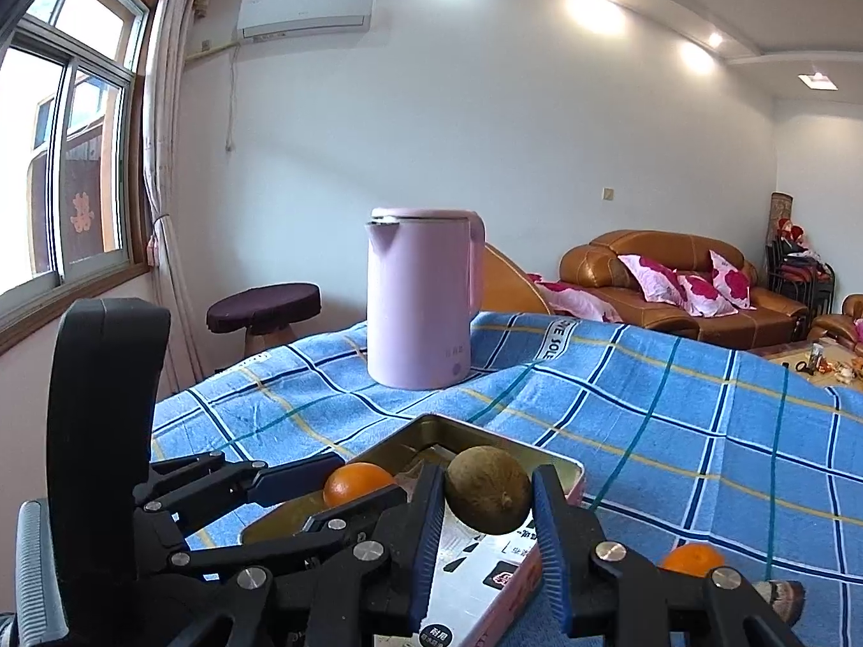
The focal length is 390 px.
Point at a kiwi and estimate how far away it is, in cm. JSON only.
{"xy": [488, 497], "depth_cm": 10.8}
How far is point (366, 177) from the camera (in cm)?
194.3
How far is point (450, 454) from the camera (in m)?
0.339
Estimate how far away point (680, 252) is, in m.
2.595
